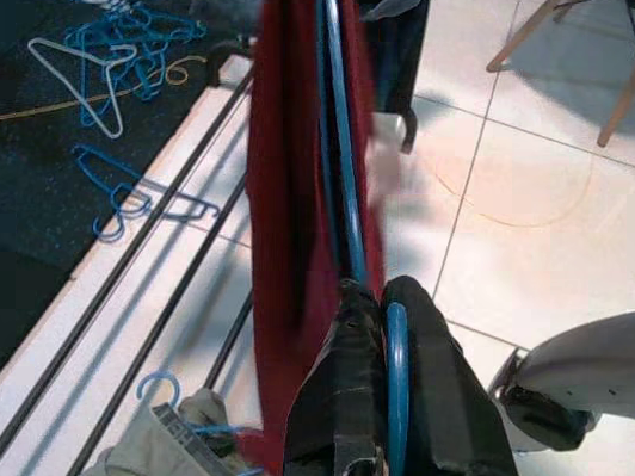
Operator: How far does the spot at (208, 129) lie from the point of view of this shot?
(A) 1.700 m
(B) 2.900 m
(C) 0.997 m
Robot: C
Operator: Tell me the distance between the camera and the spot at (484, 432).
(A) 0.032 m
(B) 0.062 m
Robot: B
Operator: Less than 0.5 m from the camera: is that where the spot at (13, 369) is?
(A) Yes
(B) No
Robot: B
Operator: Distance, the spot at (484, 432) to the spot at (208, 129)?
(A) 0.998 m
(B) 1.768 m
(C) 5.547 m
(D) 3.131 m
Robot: A
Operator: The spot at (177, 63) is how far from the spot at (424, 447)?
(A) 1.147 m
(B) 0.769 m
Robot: A
